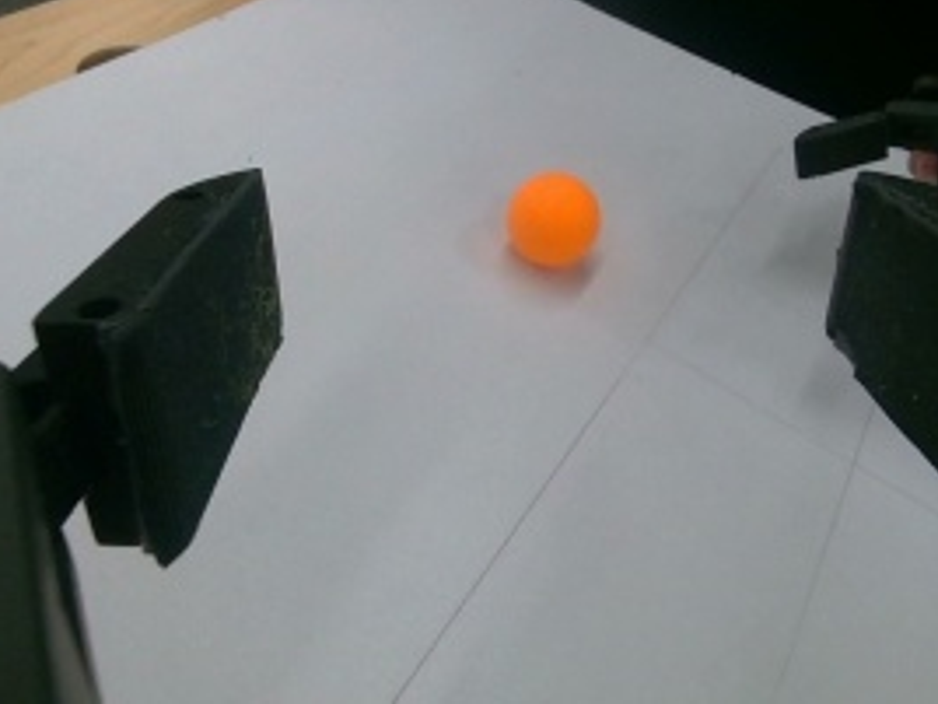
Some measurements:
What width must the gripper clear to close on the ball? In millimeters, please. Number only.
38
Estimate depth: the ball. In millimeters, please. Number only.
311
